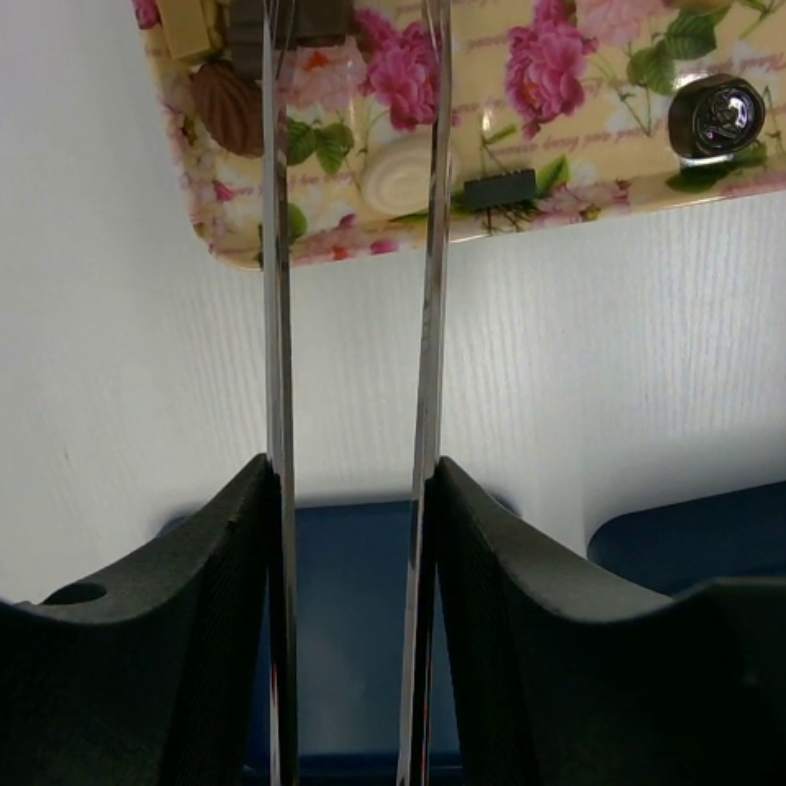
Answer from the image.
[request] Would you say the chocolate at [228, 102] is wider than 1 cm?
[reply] yes
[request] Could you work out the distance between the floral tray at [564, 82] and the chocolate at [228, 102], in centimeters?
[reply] 11.9
